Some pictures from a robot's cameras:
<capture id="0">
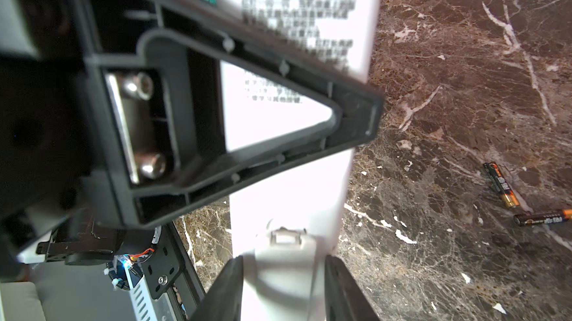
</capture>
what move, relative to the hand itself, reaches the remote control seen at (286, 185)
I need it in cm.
right 0 / up 4 / forward 1
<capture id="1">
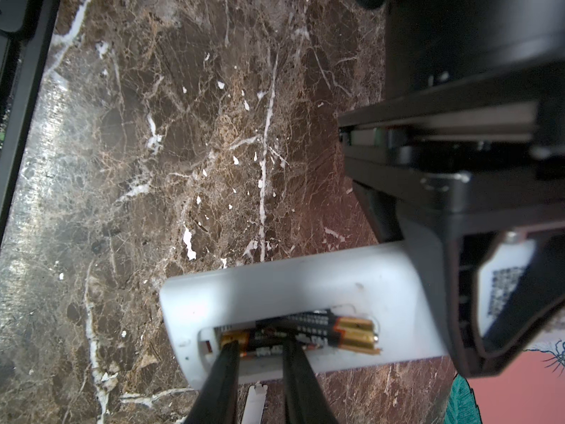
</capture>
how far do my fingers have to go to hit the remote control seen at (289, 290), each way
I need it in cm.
right 1 / up 3 / forward 1
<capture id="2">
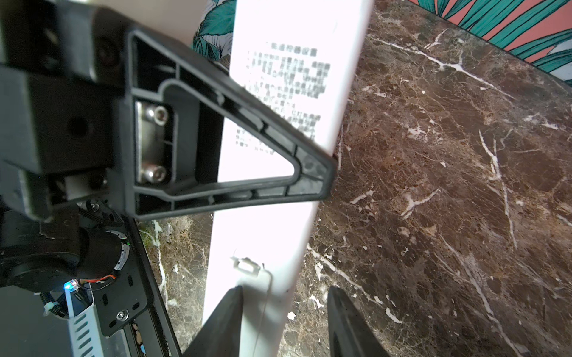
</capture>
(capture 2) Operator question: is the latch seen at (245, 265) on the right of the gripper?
No
